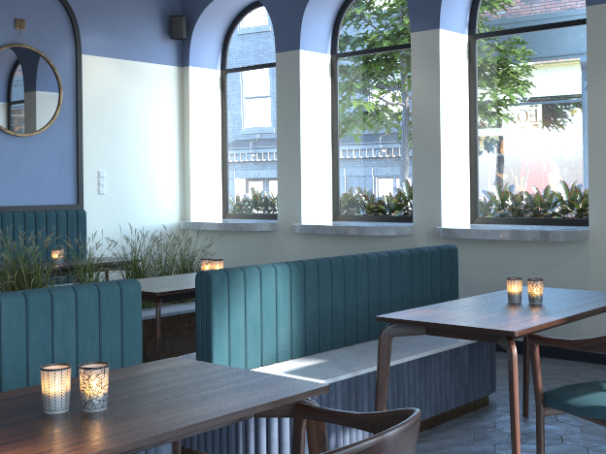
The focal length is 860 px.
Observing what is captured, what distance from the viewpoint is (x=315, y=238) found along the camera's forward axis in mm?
8241

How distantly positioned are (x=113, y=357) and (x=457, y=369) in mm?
2124

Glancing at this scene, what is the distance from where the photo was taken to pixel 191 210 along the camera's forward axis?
942 centimetres

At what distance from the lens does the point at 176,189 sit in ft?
30.8

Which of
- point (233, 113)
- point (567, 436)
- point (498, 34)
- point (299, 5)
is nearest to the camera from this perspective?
point (567, 436)

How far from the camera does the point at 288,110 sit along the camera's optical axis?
8390 mm

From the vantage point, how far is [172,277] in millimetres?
5715

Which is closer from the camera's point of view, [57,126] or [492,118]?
[492,118]

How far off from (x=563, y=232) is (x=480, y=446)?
94.4 inches

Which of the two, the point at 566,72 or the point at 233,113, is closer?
the point at 566,72

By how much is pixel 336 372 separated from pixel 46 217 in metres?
4.80

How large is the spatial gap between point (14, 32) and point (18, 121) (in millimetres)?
821

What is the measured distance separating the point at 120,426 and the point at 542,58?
587 cm

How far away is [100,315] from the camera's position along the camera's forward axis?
3.59 meters

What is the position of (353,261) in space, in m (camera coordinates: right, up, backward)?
(0.28, -0.19, -4.85)

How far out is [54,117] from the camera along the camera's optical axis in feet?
26.9

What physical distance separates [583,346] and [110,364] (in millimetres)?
1921

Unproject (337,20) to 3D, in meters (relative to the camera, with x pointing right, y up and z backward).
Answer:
(0.35, 2.07, -8.55)

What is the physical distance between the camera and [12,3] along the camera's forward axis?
787cm

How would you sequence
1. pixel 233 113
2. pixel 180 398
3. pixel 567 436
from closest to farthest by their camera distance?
pixel 180 398 → pixel 567 436 → pixel 233 113

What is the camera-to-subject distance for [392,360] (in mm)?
4428

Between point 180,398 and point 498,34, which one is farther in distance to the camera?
point 498,34

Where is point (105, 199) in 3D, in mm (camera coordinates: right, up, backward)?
(-1985, 281, -8702)
